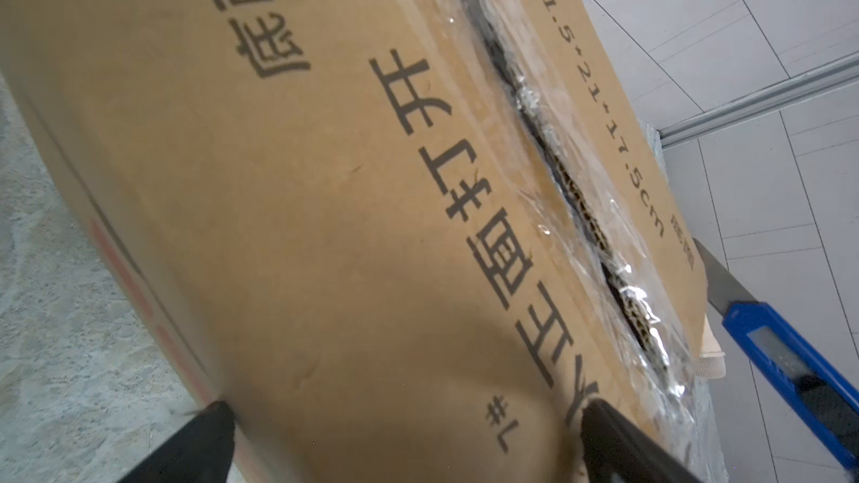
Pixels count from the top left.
**Question:** Can you tell me the distance from the gripper's fingers to the cardboard box located at (x=300, y=172)? Reply in plain English.
**Answer:** 66mm away.

